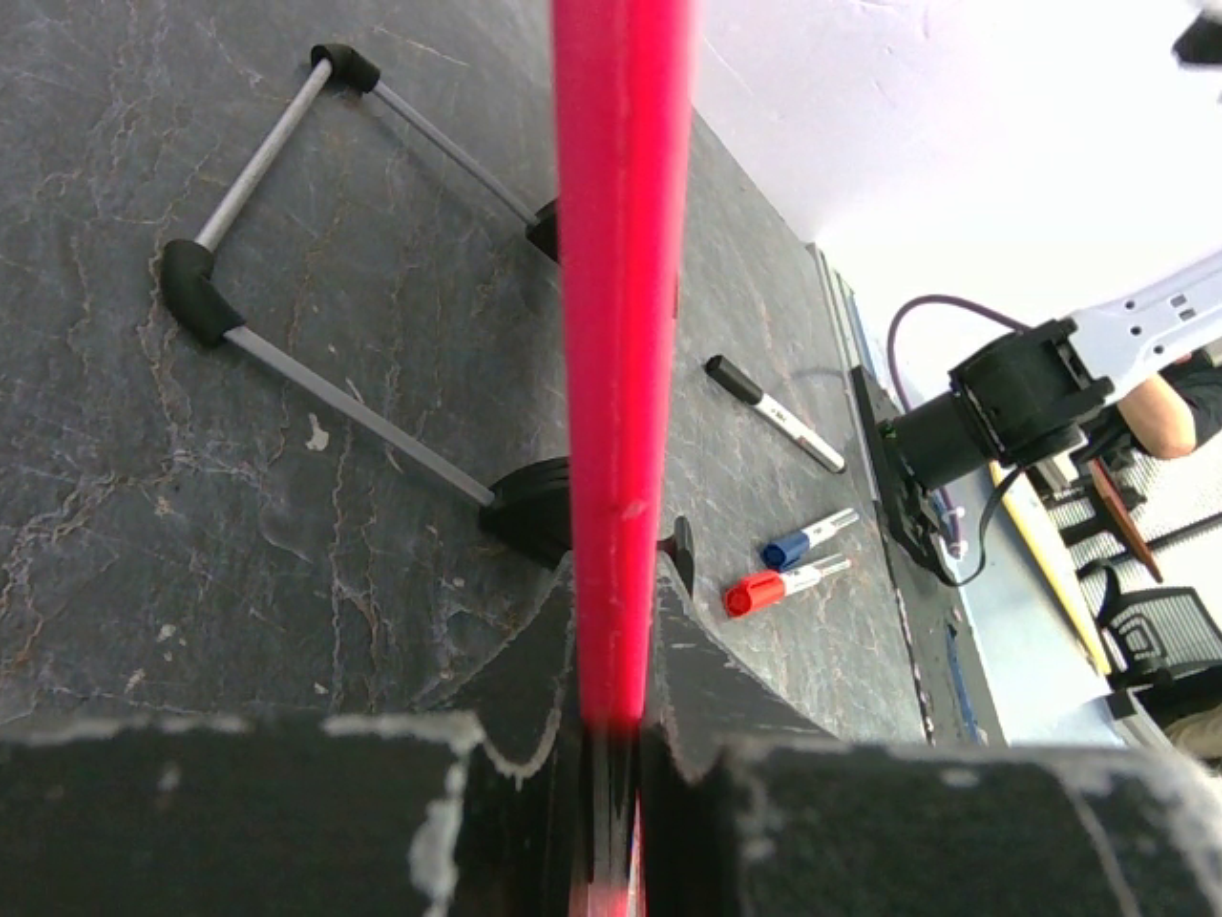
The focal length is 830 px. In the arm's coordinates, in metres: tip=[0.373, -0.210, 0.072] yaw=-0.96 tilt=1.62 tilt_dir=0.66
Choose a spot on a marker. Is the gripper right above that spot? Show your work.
Marker: at (726, 373)
Where the gripper would land: (388, 698)
Gap right in the picture ≈ 0.159 m
Gap up in the picture ≈ 0.249 m
Picture right, in the arm's axes = (cos(yaw), sin(yaw)) = (cos(-0.96), sin(-0.96)) = (0.574, -0.819)
Picture up, in the arm's axes = (-sin(yaw), cos(yaw)) = (0.819, 0.574)
Move = gap right * picture right + gap up * picture up = 0.159 * (0.574, -0.819) + 0.249 * (0.819, 0.574) = (0.295, 0.013) m
Goal = tip + move = (0.373, -0.210) + (0.295, 0.013) = (0.668, -0.197) m
Length of the move = sqrt(0.295^2 + 0.013^2) = 0.295 m
Lined up (within 0.02 m)? 0.295 >= 0.02, so no
